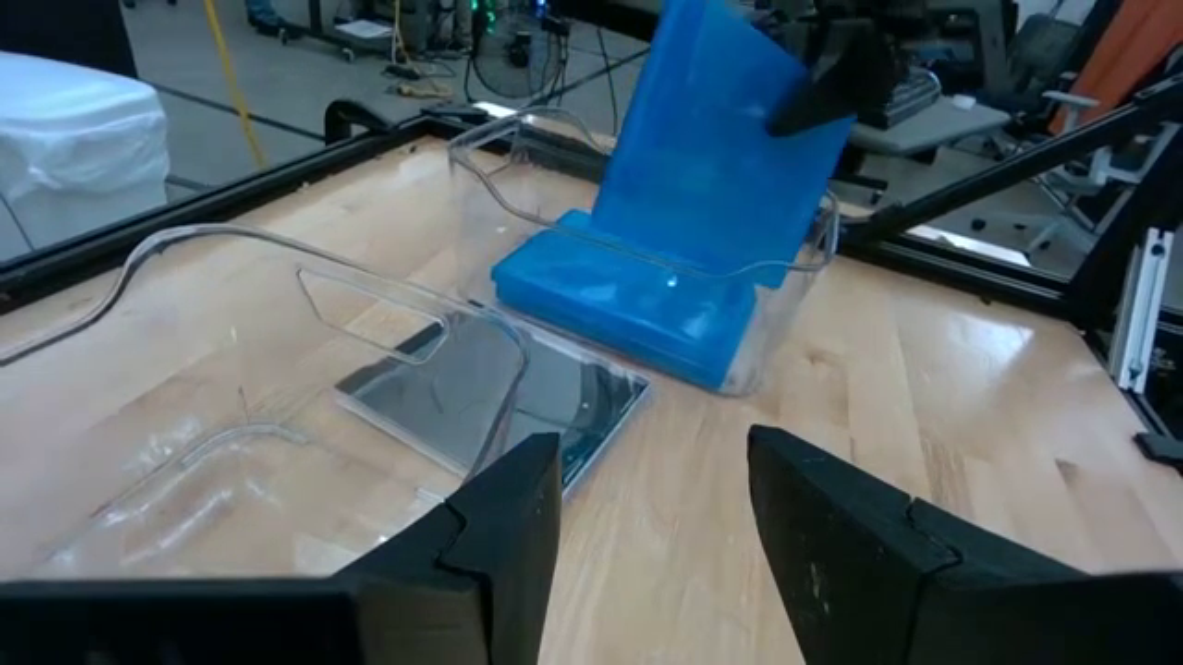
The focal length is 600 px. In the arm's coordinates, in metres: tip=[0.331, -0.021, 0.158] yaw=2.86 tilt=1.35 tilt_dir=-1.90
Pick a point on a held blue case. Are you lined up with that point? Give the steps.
Held blue case: pixel (712, 137)
Where the gripper would land if lowered vertically: below the picture
Error right in the picture: about 0.071 m
Error up in the picture: about 0.338 m
Picture right, in the arm's axes = (cos(yaw), sin(yaw)) = (cos(2.86), sin(2.86)) = (-0.961, 0.278)
Picture up, in the arm's axes = (-sin(yaw), cos(yaw)) = (-0.278, -0.961)
Move = error right * picture right + error up * picture up = 0.071 * (-0.961, 0.278) + 0.338 * (-0.278, -0.961) = (-0.162, -0.305) m
Target = tip + move = (0.331, -0.021) + (-0.162, -0.305) = (0.169, -0.326) m
Length of the move = sqrt((-0.162)^2 + (-0.305)^2) = 0.345 m
Lined up (within 0.02 m)? 0.345 >= 0.02, so no
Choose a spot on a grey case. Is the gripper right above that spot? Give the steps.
Grey case: pixel (553, 399)
Where the gripper would land if lowered vertically: below the picture
Error right in the picture: about -0.004 m
Error up in the picture: about 0.209 m
Picture right, in the arm's axes = (cos(yaw), sin(yaw)) = (cos(2.86), sin(2.86)) = (-0.961, 0.278)
Picture up, in the arm's axes = (-sin(yaw), cos(yaw)) = (-0.278, -0.961)
Move = error right * picture right + error up * picture up = -0.004 * (-0.961, 0.278) + 0.209 * (-0.278, -0.961) = (-0.054, -0.202) m
Target = tip + move = (0.331, -0.021) + (-0.054, -0.202) = (0.277, -0.223) m
Length of the move = sqrt((-0.054)^2 + (-0.202)^2) = 0.209 m
Lined up (within 0.02 m)? 0.209 >= 0.02, so no
